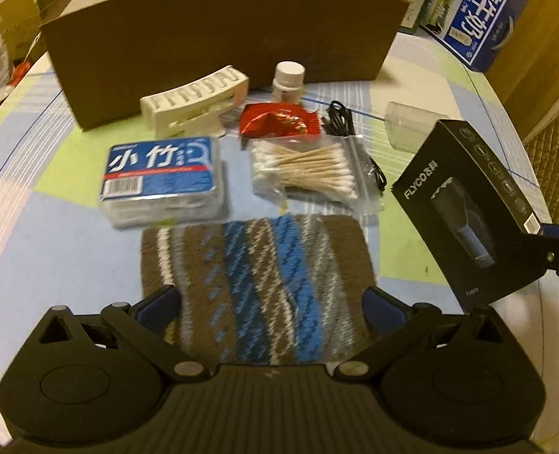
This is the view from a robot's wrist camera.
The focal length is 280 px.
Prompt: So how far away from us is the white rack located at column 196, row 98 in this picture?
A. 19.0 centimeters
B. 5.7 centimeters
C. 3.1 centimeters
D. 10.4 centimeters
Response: A.

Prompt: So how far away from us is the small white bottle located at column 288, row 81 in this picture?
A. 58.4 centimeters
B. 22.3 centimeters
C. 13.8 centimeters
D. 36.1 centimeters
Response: B.

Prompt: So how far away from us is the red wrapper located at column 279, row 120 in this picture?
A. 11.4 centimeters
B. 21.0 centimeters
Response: B.

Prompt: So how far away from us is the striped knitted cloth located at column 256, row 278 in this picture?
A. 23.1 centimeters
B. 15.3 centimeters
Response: B.

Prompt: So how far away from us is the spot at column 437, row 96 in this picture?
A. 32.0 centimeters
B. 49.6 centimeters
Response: A.

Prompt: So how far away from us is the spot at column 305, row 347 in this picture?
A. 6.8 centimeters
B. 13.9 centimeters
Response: B.

